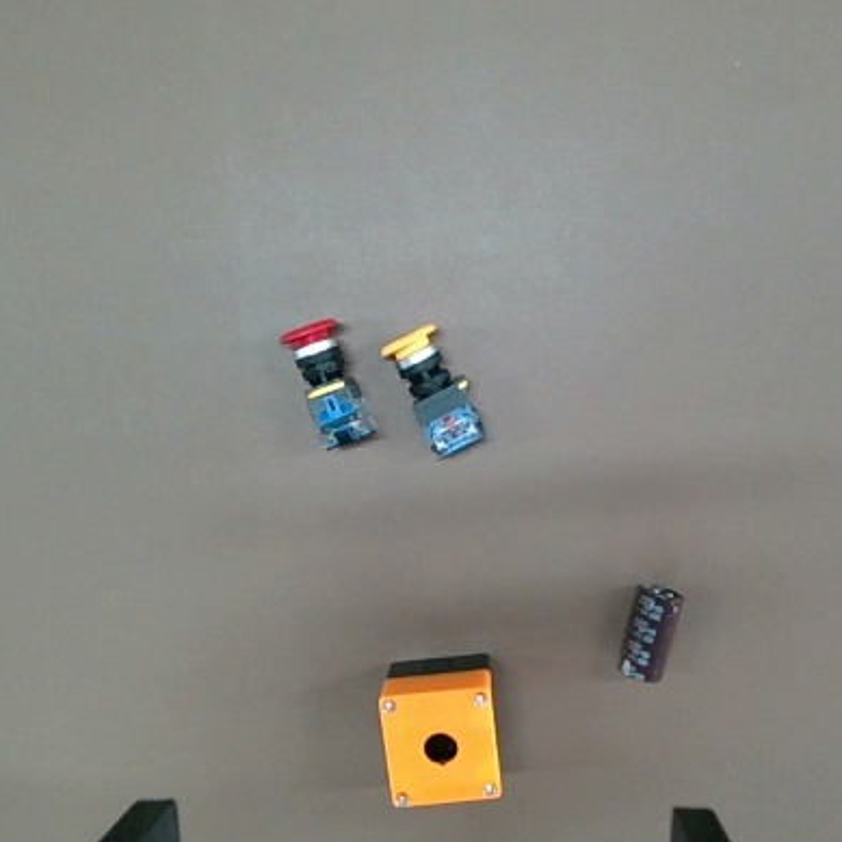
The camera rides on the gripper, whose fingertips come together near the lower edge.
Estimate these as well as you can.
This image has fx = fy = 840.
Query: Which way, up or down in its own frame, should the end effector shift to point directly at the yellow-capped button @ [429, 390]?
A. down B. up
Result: B
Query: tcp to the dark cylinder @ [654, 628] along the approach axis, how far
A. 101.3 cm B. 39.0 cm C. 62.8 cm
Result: B
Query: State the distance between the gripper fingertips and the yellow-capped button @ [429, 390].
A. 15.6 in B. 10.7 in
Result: A
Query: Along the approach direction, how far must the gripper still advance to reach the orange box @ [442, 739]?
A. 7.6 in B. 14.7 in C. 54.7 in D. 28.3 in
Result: B
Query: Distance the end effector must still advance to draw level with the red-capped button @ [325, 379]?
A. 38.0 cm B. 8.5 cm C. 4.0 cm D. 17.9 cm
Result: A
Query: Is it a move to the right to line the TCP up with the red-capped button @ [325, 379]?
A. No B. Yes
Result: A
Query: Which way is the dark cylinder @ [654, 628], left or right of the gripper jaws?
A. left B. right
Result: B
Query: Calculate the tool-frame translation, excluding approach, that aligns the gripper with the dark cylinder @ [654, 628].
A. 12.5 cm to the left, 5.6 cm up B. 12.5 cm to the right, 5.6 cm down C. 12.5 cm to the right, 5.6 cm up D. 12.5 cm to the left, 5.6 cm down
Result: B
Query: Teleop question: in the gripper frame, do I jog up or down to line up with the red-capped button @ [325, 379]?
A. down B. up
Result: B
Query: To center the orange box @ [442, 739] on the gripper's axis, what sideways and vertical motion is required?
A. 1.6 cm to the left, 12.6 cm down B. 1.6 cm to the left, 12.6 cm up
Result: A
